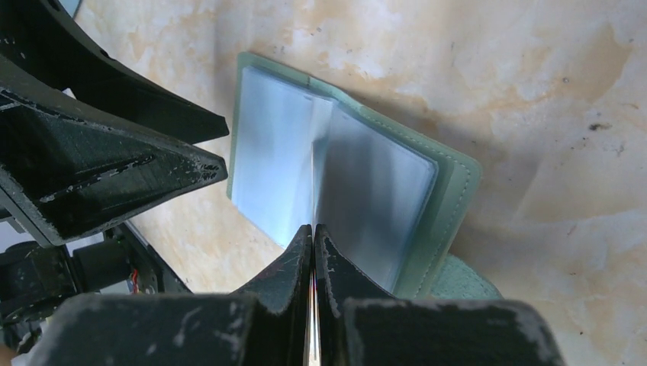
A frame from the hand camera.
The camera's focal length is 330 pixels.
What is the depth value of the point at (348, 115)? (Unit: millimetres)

144 millimetres from the camera.

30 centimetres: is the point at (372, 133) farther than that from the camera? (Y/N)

N.

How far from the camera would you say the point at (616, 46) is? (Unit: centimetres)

That's 9.2 centimetres.

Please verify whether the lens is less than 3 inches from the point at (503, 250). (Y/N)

N.

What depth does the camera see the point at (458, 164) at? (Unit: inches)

Maybe 4.5 inches.

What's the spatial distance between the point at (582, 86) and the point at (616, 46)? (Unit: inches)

Close to 0.5 inches.

